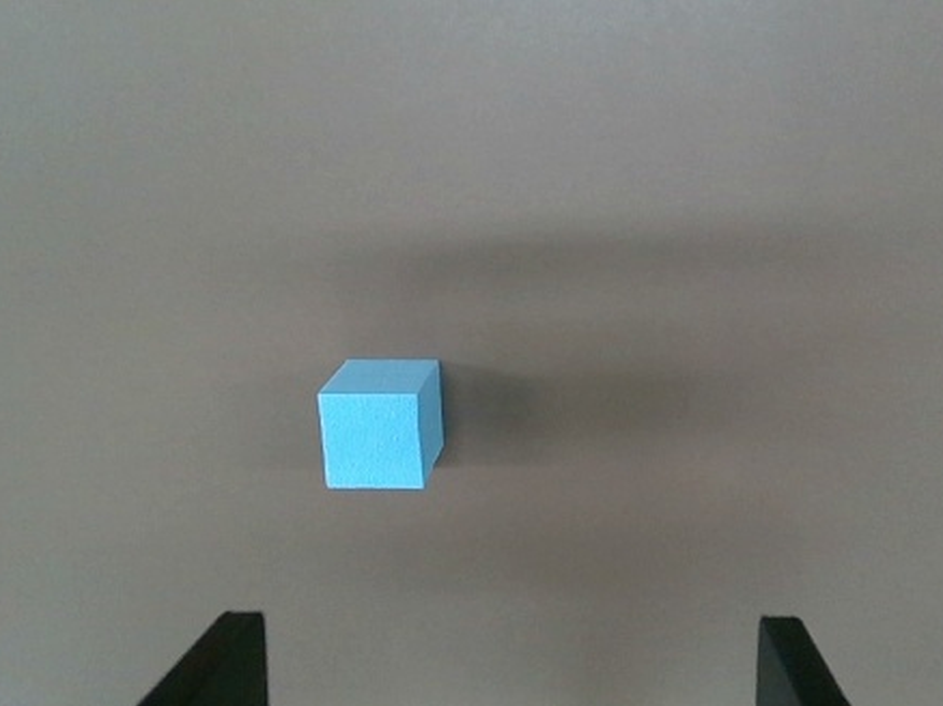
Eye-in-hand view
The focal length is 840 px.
Query: Tool tip moves 700 mm along its heading. Still short of the blue block afterwards? Answer yes or no.
Result: no
Query: sideways move needed to align with the blue block? Reply in plain English.
Result: The arm's lateral step to align the jaws with the blue block is 97 mm left.
